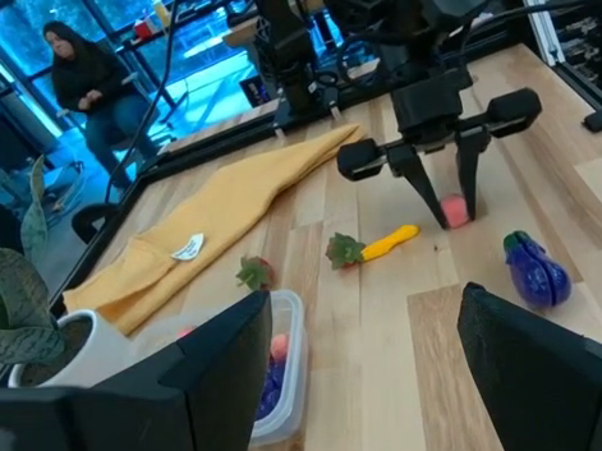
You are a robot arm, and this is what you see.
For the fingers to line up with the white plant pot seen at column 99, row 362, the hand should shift 218 mm left.
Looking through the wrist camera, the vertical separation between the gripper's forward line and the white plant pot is 184 mm down.
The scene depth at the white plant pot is 378 mm.
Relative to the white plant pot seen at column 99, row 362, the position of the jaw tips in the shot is higher.
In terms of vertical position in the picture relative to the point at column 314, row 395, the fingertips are further up.
